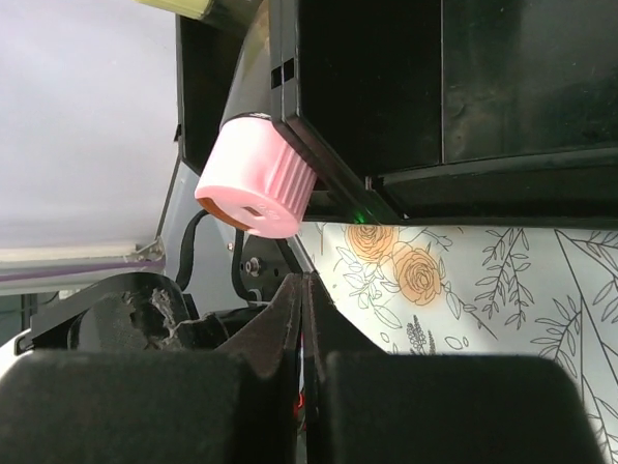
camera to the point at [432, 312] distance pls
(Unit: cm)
approx. 18.9 centimetres
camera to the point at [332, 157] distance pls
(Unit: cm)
approx. 15.0 centimetres
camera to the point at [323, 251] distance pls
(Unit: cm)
approx. 25.8 centimetres
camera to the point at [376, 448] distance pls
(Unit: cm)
approx. 2.9 centimetres
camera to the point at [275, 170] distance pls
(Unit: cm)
approx. 15.7 centimetres
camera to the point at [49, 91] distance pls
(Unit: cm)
approx. 38.2 centimetres
